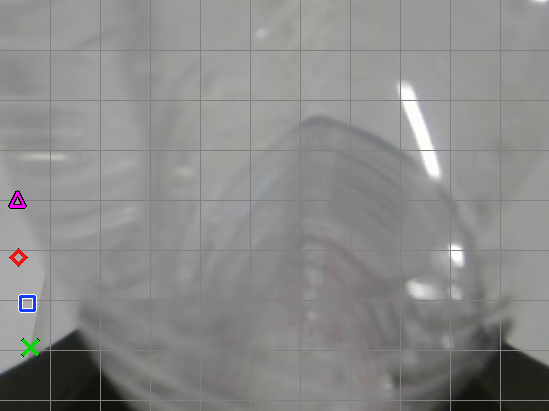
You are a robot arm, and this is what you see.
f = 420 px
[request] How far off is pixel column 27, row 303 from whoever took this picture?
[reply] Estimated at 46 cm.
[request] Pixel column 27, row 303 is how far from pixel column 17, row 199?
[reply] 12 cm
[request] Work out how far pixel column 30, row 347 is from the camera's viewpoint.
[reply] I'd estimate 47 cm.
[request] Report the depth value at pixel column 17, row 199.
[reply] I'd say 42 cm.
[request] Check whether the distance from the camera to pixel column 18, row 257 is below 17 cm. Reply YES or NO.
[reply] NO
